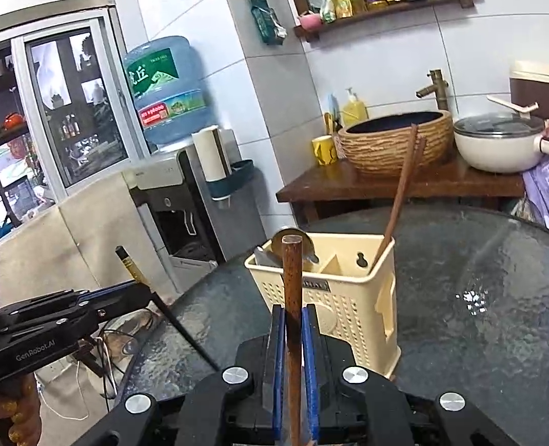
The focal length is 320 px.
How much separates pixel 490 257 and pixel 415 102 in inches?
34.29

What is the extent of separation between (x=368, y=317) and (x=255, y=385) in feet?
0.684

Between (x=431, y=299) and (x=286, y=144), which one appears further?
(x=286, y=144)

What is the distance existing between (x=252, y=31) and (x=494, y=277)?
1073 mm

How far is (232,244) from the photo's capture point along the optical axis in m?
1.172

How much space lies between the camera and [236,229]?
1179 millimetres

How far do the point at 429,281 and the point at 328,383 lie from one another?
0.427m

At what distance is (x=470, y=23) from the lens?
0.805 meters

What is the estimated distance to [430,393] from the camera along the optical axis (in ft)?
0.874

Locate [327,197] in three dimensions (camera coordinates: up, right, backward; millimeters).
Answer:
(81, 167, -985)

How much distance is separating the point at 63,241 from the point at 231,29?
0.949m

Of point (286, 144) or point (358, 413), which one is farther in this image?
point (286, 144)

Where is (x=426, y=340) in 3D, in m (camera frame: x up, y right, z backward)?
(-0.143, 0.185, -0.335)

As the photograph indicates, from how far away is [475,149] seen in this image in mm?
678

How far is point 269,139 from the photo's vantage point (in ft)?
3.557

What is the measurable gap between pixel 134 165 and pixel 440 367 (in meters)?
1.195

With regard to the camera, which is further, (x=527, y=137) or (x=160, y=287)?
(x=160, y=287)

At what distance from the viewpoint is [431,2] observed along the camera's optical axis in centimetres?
79.6

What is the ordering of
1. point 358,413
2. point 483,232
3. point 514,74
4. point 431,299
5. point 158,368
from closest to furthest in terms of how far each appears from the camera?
point 358,413, point 431,299, point 158,368, point 483,232, point 514,74

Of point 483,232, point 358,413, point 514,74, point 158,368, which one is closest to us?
point 358,413

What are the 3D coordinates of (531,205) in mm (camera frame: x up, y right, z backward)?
(49, 629, -586)

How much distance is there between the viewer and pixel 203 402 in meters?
0.065

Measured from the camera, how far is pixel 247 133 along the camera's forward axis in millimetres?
1126
